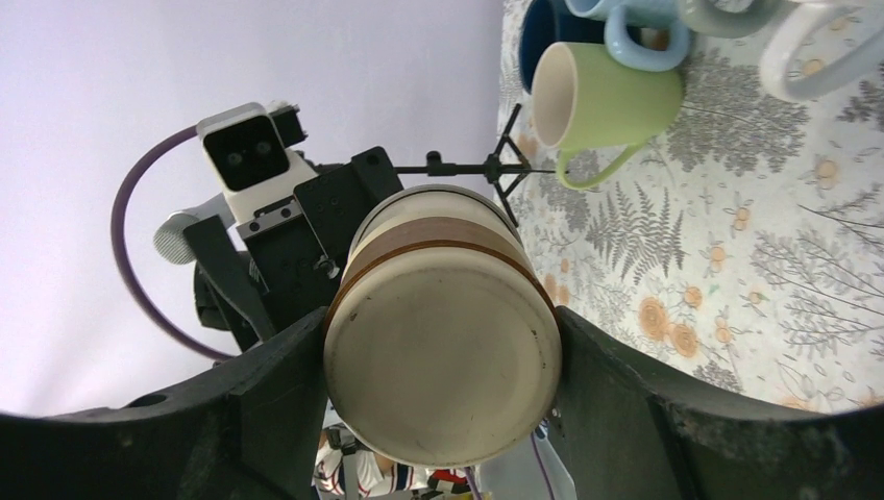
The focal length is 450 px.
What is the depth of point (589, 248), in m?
0.514
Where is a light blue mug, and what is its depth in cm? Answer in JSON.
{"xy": [636, 56], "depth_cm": 32.1}
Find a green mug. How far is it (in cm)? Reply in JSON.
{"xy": [606, 104], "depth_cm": 33.7}
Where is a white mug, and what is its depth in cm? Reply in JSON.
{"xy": [860, 56], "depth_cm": 20.6}
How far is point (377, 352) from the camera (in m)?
0.119
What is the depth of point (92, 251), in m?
0.764
